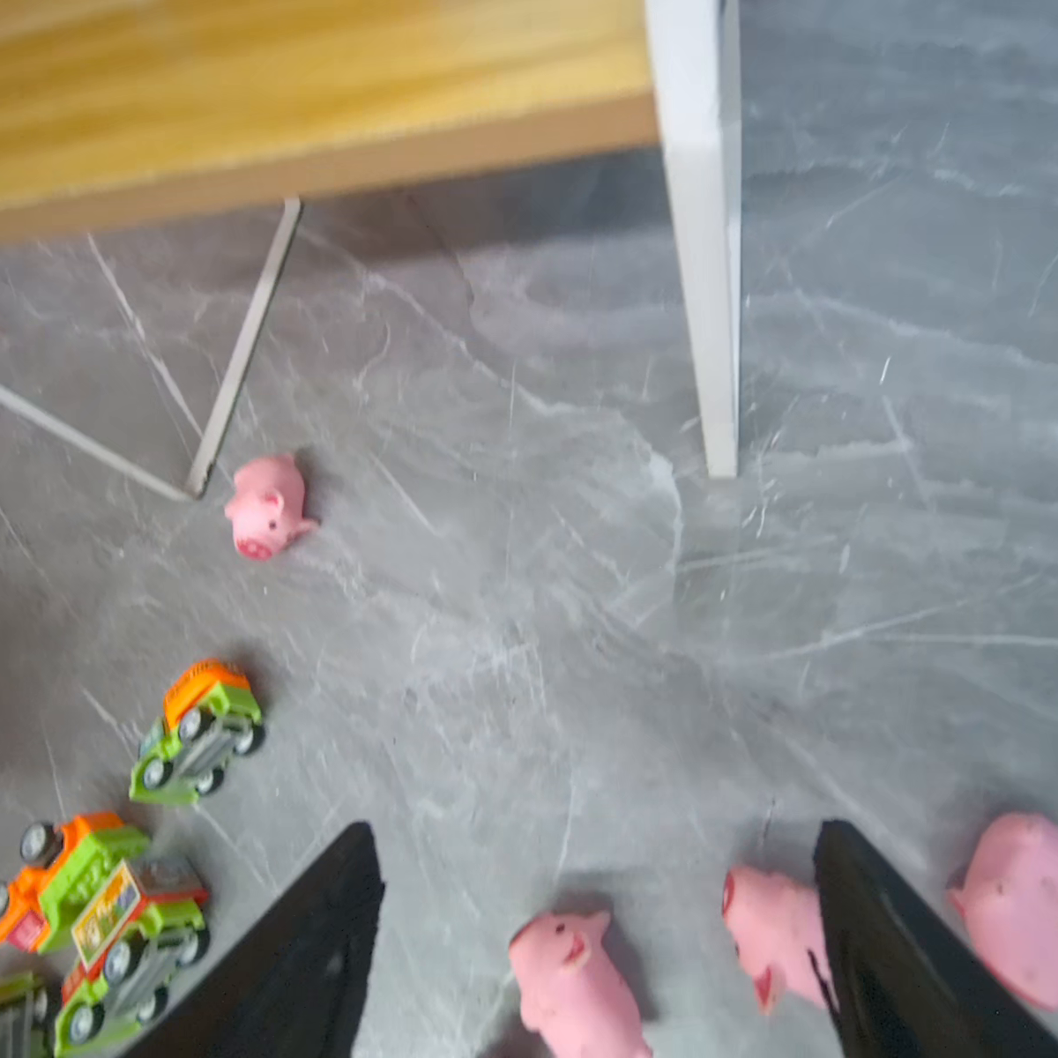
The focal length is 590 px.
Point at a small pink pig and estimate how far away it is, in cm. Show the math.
Position in the image: (577, 1001)
Edges: (521, 1008), (621, 978)
Size in pixels = √((621 − 521)² + (1008 − 978)²) = 104 px
Physical size ≈ 3.2 cm
Depth = focal length × physical size ÷ size in pixels = 590 × 3.2 ÷ 104 = 18.2 cm
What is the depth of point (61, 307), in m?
0.416
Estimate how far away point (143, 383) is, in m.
0.368
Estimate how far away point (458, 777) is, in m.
0.237
